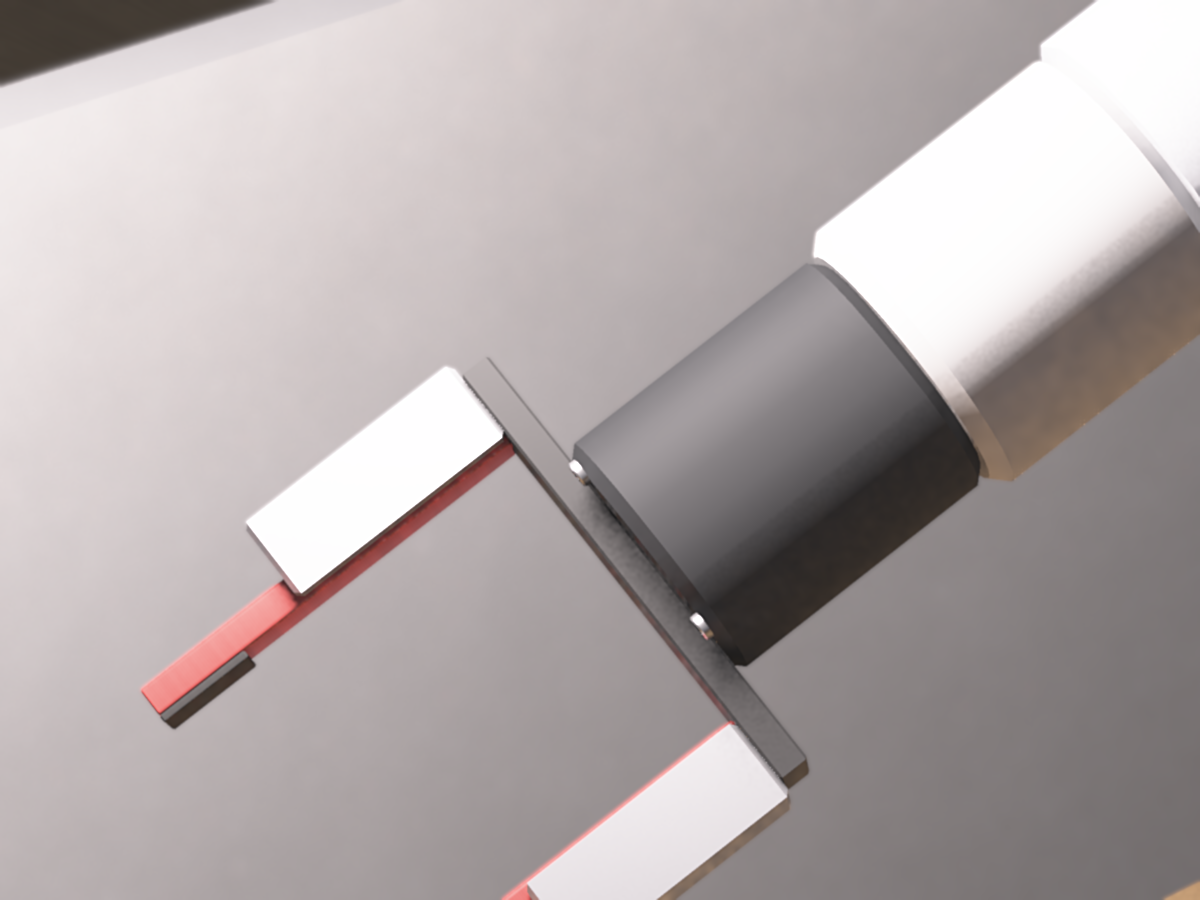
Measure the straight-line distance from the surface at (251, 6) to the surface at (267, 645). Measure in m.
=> about 2.99 metres
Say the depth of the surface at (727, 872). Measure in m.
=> about 1.36 metres
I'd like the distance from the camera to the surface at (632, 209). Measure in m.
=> about 1.24 metres
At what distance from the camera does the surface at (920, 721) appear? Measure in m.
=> about 1.39 metres
